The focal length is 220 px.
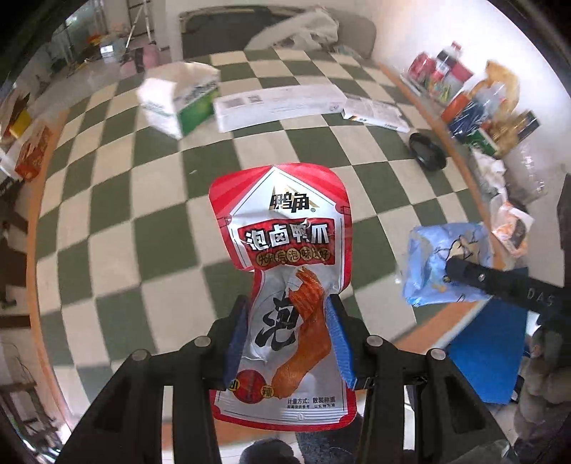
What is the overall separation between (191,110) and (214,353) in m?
0.309

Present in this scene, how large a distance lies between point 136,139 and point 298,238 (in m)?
0.323

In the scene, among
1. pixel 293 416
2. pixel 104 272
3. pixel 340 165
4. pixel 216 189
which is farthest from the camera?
pixel 340 165

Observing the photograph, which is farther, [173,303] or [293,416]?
[173,303]

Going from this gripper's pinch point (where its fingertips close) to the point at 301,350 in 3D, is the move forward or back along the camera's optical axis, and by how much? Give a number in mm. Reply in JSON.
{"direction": "back", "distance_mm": 31}

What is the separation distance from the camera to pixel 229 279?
227 millimetres

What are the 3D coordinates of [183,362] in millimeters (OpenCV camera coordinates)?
(-35, 41, 60)

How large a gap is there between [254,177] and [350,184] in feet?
0.727

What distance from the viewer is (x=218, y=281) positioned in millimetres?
224

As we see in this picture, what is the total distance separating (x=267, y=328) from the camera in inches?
4.24

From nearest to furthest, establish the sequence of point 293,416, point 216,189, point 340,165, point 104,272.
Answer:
point 293,416, point 216,189, point 104,272, point 340,165

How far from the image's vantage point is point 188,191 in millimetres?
247

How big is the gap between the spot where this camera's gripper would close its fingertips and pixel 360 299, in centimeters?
15.1

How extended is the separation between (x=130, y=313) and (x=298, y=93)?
39.4 centimetres

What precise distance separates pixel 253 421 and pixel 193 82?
1.141 ft

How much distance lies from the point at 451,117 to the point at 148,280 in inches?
28.25

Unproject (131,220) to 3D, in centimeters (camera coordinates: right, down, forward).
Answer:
(-19.5, -2.8, 22.1)

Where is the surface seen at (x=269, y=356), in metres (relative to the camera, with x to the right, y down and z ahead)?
(-0.009, 0.056, 0.098)

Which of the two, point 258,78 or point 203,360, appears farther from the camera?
point 258,78

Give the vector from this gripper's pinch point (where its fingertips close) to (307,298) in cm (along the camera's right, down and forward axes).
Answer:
(1.1, -0.4, -1.5)

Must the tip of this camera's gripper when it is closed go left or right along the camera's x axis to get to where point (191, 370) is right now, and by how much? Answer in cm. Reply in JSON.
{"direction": "left", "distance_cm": 3.1}

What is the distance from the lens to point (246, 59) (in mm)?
367

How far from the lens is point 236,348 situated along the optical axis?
8.0 centimetres

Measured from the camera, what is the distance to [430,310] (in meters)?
0.262

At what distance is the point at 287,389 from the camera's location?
0.086 metres

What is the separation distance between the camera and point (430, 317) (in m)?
0.260
